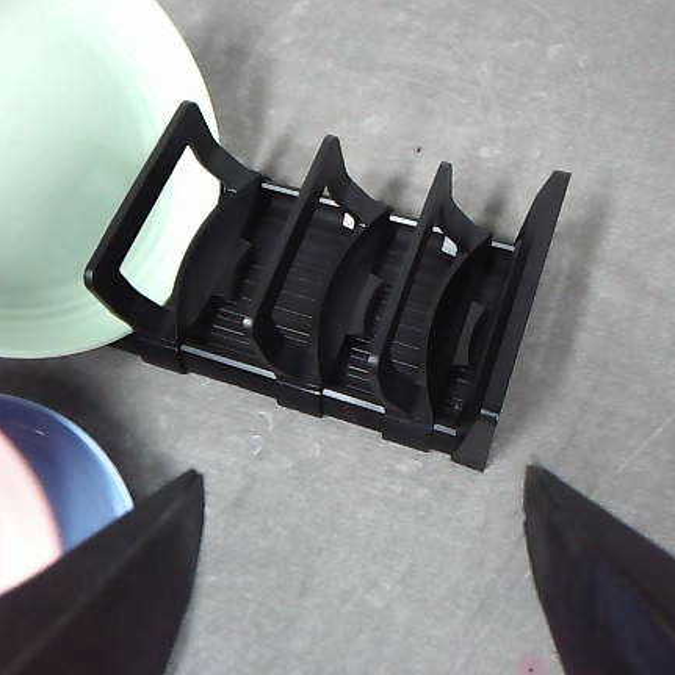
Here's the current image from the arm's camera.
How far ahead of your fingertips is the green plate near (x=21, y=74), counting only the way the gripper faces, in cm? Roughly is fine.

About 25 centimetres along the axis.

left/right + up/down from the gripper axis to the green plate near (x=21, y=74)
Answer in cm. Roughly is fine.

Move the gripper 16 centimetres left and 6 centimetres up.

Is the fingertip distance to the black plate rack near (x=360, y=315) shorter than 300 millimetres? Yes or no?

yes

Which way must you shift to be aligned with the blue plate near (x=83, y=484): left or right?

From what I can see, left.

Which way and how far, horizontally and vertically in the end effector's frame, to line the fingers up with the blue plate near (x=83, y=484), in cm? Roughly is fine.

The alignment correction needed for the blue plate near (x=83, y=484) in the gripper frame is 13 centimetres left and 12 centimetres down.

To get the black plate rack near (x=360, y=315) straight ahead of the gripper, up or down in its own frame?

Move down.

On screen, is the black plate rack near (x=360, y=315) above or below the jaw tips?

The black plate rack near (x=360, y=315) appears above the jaw tips in the picture.

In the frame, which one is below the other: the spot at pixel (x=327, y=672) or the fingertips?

The spot at pixel (x=327, y=672) appears below the fingertips in the frame.

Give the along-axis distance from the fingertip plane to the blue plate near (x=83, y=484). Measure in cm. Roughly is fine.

That'd be 18 centimetres.

